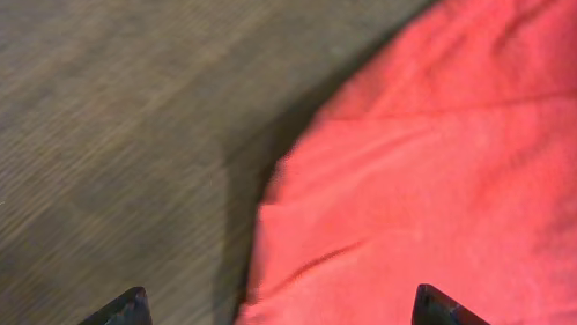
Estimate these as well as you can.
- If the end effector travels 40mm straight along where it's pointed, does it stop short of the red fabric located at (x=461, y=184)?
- yes
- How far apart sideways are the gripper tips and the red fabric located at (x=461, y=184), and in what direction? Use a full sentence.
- To line the gripper up with the red fabric located at (x=461, y=184), it needs to move 0.081m right.
